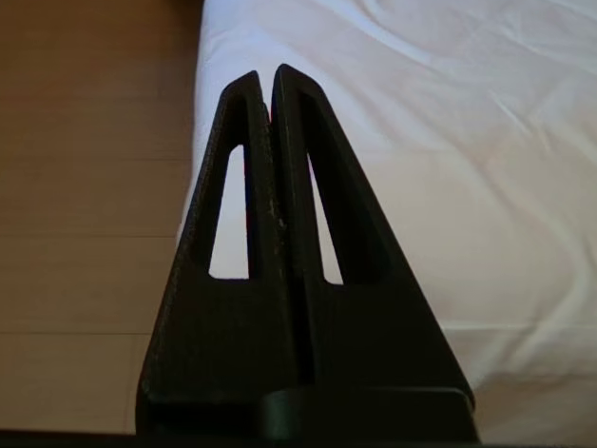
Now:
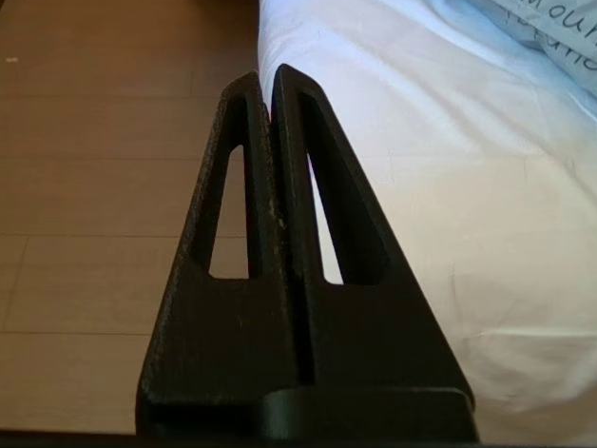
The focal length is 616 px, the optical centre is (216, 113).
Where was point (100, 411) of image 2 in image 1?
[59, 409]
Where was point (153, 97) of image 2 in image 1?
[122, 98]
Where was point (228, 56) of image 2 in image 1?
hidden
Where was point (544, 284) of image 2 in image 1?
[444, 278]
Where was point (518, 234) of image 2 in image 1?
[422, 229]
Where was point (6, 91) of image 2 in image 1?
out of view
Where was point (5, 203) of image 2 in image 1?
out of view
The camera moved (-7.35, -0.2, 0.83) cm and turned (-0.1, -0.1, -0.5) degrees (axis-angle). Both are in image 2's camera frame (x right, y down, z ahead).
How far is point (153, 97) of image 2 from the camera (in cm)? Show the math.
In image 1: (122, 98)
Lens distortion: small
Corrected for the turn = (122, 98) rotated by (0.1, 0.1, 0.5) degrees = (123, 96)
Disparity in x = 123 - 153 = -30 px
Pixels from centre = 123 - 216 = -93 px
Depth = (focal length · move right - pixels from centre · move ahead) / disparity = (616 · (-7.35) - (-93) · 0.83) / (-30) = (-4527.6 - (-77.19)) / (-30) = -4450.41 / (-30) = 148.3 cm
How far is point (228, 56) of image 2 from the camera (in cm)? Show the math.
In image 1: hidden, so can't triangulate
Depth ≈ 162.5 cm
